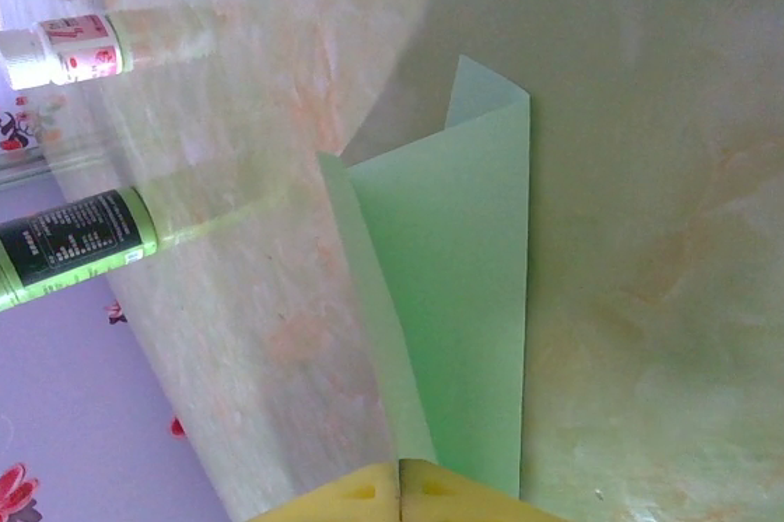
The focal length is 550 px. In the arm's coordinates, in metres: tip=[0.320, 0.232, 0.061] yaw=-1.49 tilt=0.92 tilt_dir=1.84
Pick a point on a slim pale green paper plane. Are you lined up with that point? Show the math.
Slim pale green paper plane: at (433, 210)
Spot straight below the gripper: (574, 361)
Offset right in the image ≈ -0.036 m
Offset up in the image ≈ 0.026 m
Image right, in the arm's axes = (cos(yaw), sin(yaw)) = (cos(-1.49), sin(-1.49)) = (0.081, -0.997)
Image up, in the arm's axes = (-sin(yaw), cos(yaw)) = (0.997, 0.081)
Move = offset right × image right + offset up × image up = -0.036 × (0.081, -0.997) + 0.026 × (0.997, 0.081) = (0.023, 0.038) m
Target = tip + move = (0.320, 0.232) + (0.023, 0.038) = (0.343, 0.270) m
Length of the move = √(0.023² + 0.038²) = 0.044 m
Lined up (within 0.02 m)? 0.044 ≥ 0.02, so no
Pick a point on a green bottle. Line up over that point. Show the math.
Green bottle: at (16, 262)
Spot straight below the gripper: (574, 361)
Offset right in the image ≈ -0.304 m
Offset up in the image ≈ -0.080 m (as if seen from straight overhead; perspective puts the point's pixel above the landing spot)
Image right, in the arm's axes = (cos(yaw), sin(yaw)) = (cos(-1.49), sin(-1.49)) = (0.081, -0.997)
Image up, in the arm's axes = (-sin(yaw), cos(yaw)) = (0.997, 0.081)
Move = offset right × image right + offset up × image up = -0.304 × (0.081, -0.997) + (-0.080) × (0.997, 0.081) = (-0.104, 0.297) m
Target = tip + move = (0.320, 0.232) + (-0.104, 0.297) = (0.216, 0.529) m
Length of the move = √((-0.104)² + 0.297²) = 0.315 m
Lined up already (within 0.02 m)? 0.315 ≥ 0.02, so no
